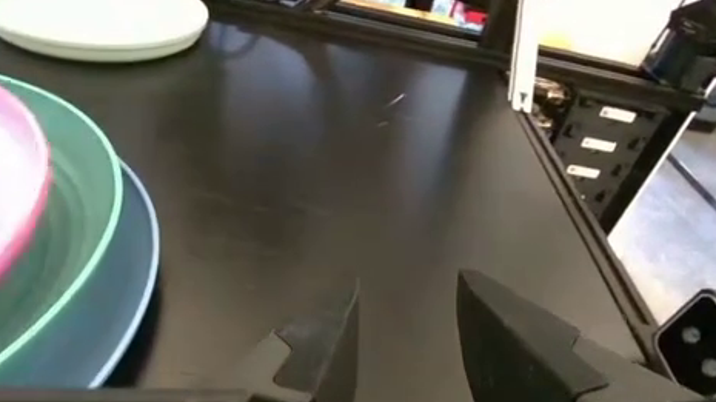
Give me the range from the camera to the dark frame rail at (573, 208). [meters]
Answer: about 0.373 meters
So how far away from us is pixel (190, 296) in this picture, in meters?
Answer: about 0.237 meters
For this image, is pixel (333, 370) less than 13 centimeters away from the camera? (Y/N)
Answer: Y
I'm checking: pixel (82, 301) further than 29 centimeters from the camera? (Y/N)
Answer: N
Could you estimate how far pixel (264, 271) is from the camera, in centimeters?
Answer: about 26.0 centimeters
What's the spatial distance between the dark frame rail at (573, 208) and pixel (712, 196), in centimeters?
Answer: about 236.2 centimeters
